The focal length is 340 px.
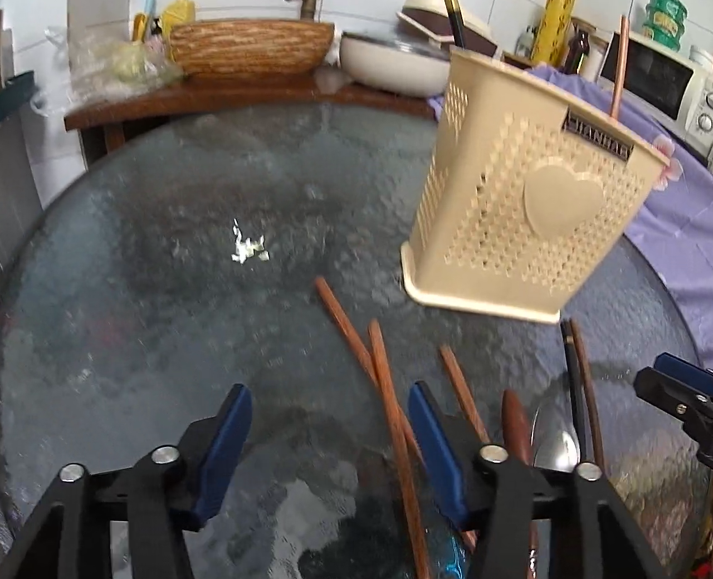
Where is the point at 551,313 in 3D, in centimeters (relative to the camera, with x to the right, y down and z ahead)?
(15.4, 1.8, 23.8)

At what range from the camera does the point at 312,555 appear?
0.112m

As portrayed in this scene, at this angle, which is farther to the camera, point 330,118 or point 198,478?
point 330,118

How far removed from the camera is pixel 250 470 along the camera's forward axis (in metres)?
0.134

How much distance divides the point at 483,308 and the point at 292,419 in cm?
14.9

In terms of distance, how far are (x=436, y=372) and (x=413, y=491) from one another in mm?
73

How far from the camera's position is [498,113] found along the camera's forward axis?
0.133 m

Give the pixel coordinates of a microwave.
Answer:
(667, 75)

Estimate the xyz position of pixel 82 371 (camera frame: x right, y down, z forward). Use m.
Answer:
(-0.153, 0.046, 0.143)

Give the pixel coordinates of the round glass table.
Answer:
(199, 259)

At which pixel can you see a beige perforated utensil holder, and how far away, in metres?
(522, 203), 0.169 metres

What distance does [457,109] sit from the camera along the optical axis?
0.159 m

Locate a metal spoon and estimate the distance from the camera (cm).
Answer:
(558, 449), 14.5 cm

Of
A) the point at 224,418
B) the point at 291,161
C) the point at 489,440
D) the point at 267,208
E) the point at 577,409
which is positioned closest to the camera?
the point at 224,418

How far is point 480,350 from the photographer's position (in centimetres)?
21.0

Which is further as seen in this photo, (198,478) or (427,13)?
(427,13)

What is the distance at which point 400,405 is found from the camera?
17.3 cm

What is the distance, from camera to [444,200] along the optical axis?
181 millimetres

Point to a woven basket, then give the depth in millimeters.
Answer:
(249, 45), 506 millimeters

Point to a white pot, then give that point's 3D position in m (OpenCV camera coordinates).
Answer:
(388, 62), at (0.075, -0.474, 0.597)

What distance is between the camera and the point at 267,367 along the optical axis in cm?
17.5

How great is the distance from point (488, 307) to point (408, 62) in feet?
1.979

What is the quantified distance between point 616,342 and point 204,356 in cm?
33.3
